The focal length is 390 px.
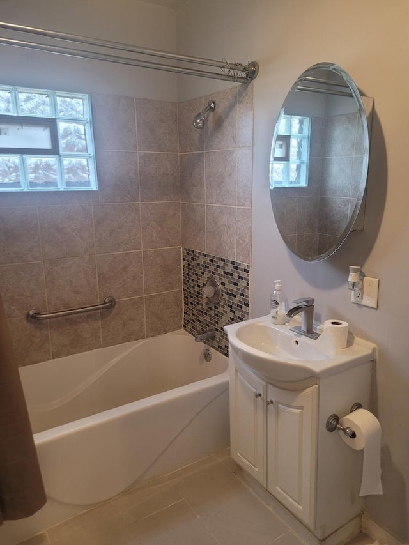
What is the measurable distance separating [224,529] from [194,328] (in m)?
1.33

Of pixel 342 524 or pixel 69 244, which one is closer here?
pixel 342 524

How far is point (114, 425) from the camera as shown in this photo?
1858mm

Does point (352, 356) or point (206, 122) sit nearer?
point (352, 356)

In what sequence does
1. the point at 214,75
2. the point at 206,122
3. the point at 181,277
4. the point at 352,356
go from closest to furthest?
the point at 352,356 < the point at 214,75 < the point at 206,122 < the point at 181,277

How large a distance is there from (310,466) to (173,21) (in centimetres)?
269

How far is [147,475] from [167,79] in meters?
2.43

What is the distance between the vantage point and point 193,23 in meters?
2.39

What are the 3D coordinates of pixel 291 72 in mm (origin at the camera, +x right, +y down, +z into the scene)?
(398, -913, 1774)

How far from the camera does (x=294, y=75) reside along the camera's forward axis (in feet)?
5.78

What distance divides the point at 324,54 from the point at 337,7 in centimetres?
16

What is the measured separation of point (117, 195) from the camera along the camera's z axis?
8.34ft

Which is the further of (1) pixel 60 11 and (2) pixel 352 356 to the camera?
(1) pixel 60 11

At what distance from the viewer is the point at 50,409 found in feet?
7.98

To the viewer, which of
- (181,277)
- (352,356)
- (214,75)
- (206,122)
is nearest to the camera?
(352,356)

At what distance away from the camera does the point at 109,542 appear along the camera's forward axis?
1709 millimetres

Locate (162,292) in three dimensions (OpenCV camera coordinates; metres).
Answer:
(-0.31, 0.14, 2.84)

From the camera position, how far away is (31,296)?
236 cm

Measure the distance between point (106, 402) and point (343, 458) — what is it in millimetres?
1603

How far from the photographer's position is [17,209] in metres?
2.24

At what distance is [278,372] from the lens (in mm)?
1482

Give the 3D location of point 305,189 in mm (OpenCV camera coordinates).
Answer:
(458, -376, 1758)

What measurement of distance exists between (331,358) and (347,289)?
32cm
